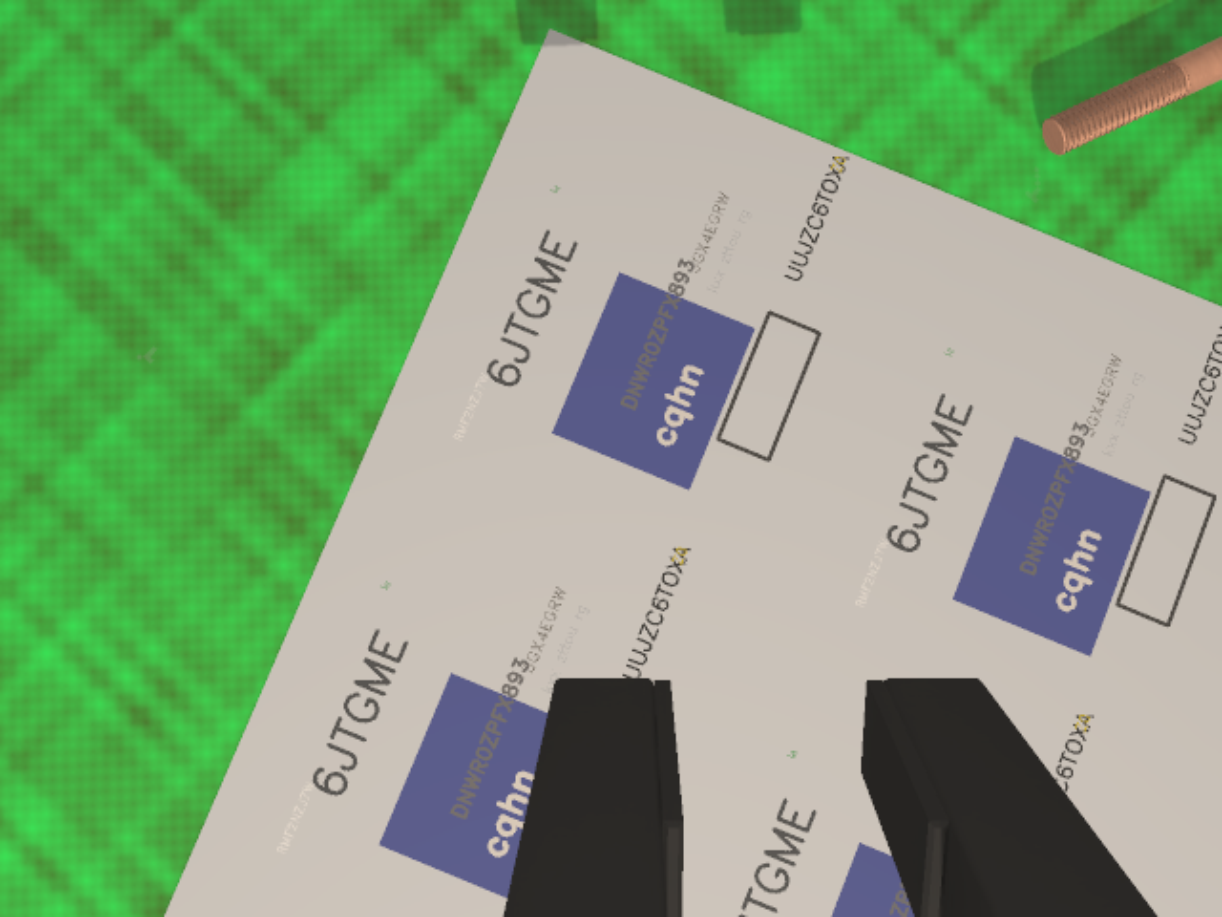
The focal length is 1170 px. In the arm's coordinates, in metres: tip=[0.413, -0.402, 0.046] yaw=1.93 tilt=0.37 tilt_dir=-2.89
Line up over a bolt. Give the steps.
Bolt: pixel (1135, 98)
Going straight down, the gripper lands at: (697, 663)
Error right in the image ≈ 0.065 m
Error up in the image ≈ 0.083 m
Image right, in the arm's axes = (cos(yaw), sin(yaw)) = (cos(1.93), sin(1.93)) = (-0.352, 0.936)
Image up, in the arm's axes = (-sin(yaw), cos(yaw)) = (-0.936, -0.352)
Move = error right × image right + error up × image up = 0.065 × (-0.352, 0.936) + 0.083 × (-0.936, -0.352) = (-0.101, 0.032) m
New position = tip + move = (0.413, -0.402) + (-0.101, 0.032) = (0.312, -0.370) m
Distance to move = √((-0.101)² + 0.032²) = 0.106 m
Lined up to begin with (within 0.02 m)? 0.106 ≥ 0.02, so no
